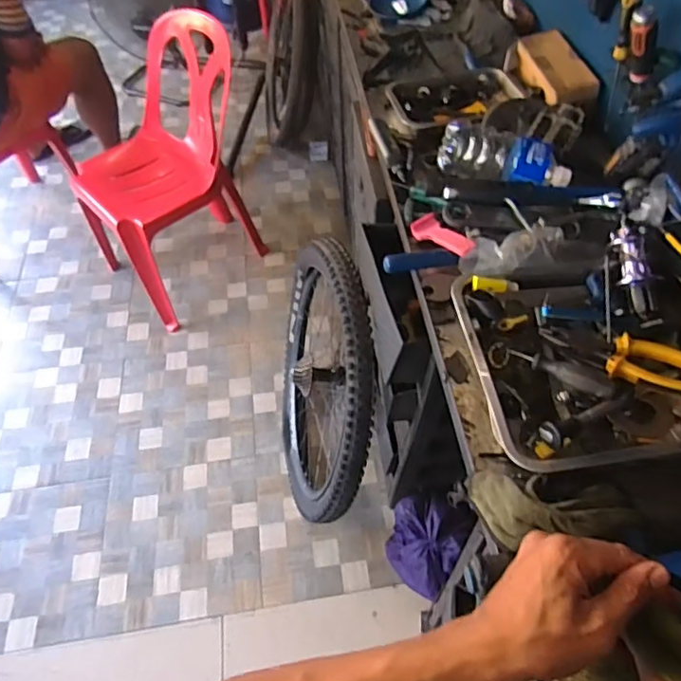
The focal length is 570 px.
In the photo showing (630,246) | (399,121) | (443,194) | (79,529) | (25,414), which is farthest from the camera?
(25,414)

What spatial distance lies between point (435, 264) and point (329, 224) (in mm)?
1358

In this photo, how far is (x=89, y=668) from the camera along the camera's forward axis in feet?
4.39

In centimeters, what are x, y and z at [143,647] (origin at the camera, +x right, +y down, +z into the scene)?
(-45.4, 70.9, 135.7)

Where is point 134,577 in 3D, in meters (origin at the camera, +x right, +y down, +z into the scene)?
(-0.512, 0.588, 1.454)

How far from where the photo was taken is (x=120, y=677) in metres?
1.32

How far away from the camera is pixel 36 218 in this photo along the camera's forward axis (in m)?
2.24

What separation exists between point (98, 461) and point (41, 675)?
51.9 cm

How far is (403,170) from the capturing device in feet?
3.22

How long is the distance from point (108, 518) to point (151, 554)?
167 mm

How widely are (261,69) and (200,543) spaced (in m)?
2.07

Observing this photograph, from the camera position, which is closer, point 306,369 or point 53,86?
point 306,369

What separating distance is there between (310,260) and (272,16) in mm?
1563

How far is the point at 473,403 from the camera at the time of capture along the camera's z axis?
29.26 inches

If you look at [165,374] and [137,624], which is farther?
[165,374]

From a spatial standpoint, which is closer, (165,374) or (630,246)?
(630,246)

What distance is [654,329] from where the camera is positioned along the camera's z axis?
71.1 centimetres

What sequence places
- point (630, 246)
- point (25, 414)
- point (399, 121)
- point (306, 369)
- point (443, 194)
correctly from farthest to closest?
point (25, 414) → point (306, 369) → point (399, 121) → point (443, 194) → point (630, 246)

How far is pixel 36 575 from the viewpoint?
1470 millimetres

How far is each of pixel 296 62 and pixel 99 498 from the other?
5.121 feet

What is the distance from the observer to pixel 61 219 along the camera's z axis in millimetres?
2253

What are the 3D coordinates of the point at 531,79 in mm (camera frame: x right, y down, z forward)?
(378, -517, 1090)

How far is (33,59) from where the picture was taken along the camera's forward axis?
1.75m
